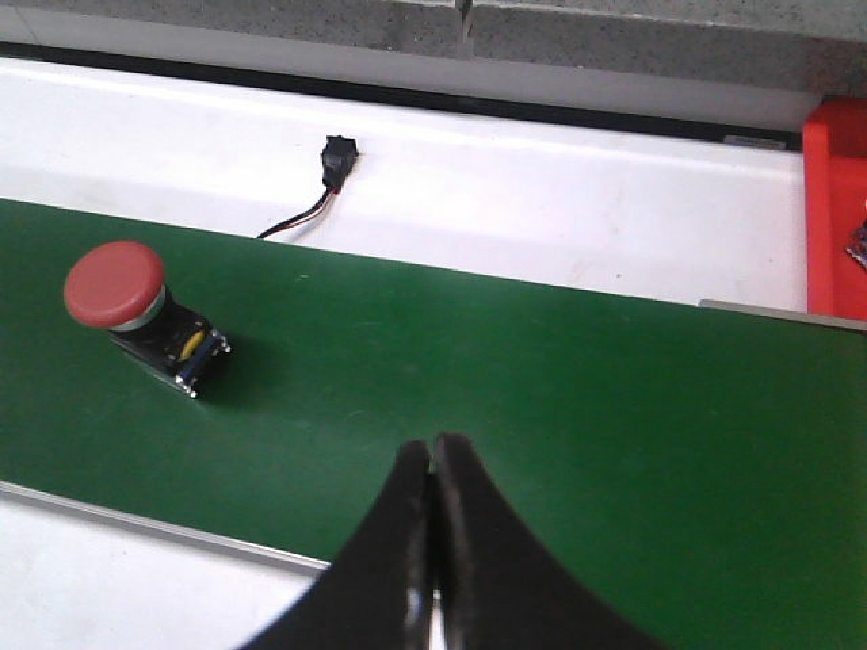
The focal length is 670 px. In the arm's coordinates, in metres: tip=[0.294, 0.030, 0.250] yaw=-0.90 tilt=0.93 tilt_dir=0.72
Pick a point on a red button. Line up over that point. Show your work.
Red button: at (113, 285)
Spot straight below the gripper: (477, 628)
Gap right in the image ≈ -0.125 m
Gap up in the image ≈ 0.105 m
Image right, in the arm's axes = (cos(yaw), sin(yaw)) = (cos(-0.90), sin(-0.90)) = (0.622, -0.783)
Image up, in the arm's axes = (-sin(yaw), cos(yaw)) = (0.783, 0.622)
Move = gap right · image right + gap up · image up = -0.125 · (0.622, -0.783) + 0.105 · (0.783, 0.622) = (0.004, 0.163) m
New position = tip + move = (0.294, 0.030) + (0.004, 0.163) = (0.298, 0.193) m
Distance to move = √(0.004² + 0.163²) = 0.163 m
Already lined up (within 0.02 m)? 0.163 ≥ 0.02, so no
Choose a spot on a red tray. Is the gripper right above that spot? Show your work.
Red tray: at (835, 129)
Spot straight below the gripper: (477, 628)
Gap right in the image ≈ 0.230 m
Gap up in the image ≈ 0.274 m
Image right, in the arm's axes = (cos(yaw), sin(yaw)) = (cos(-0.90), sin(-0.90)) = (0.622, -0.783)
Image up, in the arm's axes = (-sin(yaw), cos(yaw)) = (0.783, 0.622)
Move = gap right · image right + gap up · image up = 0.230 · (0.622, -0.783) + 0.274 · (0.783, 0.622) = (0.358, -0.010) m
New position = tip + move = (0.294, 0.030) + (0.358, -0.010) = (0.652, 0.020) m
Distance to move = √(0.358² + (-0.010)²) = 0.358 m
Lined up (within 0.02 m)? 0.358 ≥ 0.02, so no
